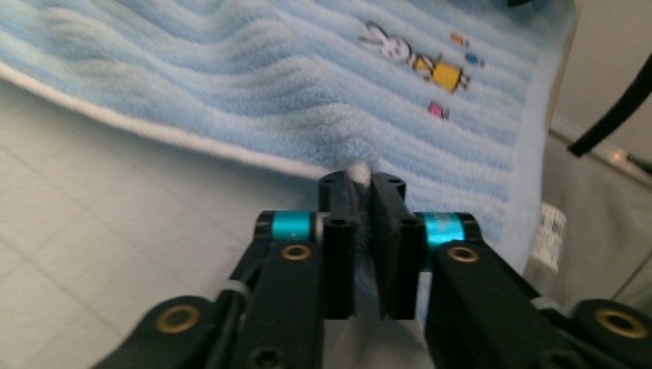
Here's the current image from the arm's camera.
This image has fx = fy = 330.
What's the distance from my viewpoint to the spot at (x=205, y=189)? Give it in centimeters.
The camera is 12.0 centimeters from the spot at (x=205, y=189).

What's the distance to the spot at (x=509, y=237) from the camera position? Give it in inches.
About 4.6 inches.

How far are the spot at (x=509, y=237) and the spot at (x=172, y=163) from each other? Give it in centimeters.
I get 12.3 centimeters.

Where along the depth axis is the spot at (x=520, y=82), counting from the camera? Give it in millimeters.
It's 186 millimeters away.

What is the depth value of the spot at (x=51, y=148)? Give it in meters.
It's about 0.117 meters away.

